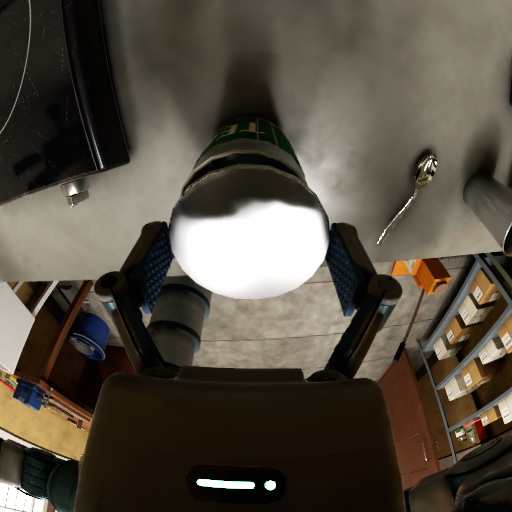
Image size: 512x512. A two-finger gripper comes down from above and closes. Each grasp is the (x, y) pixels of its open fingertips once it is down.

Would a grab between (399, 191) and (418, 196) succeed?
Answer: Yes

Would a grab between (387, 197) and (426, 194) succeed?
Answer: Yes

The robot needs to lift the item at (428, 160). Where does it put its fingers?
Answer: [[399, 191], [417, 197]]

